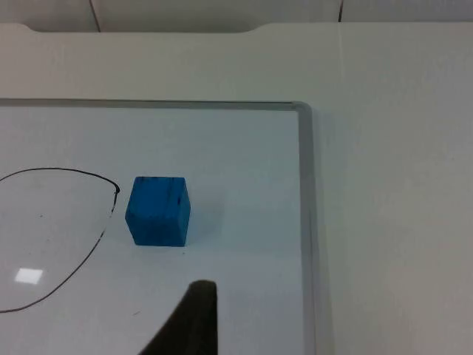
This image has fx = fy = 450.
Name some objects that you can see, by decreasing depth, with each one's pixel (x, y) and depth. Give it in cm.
- whiteboard: [248, 235]; 45.1 cm
- blue cube: [157, 213]; 41.1 cm

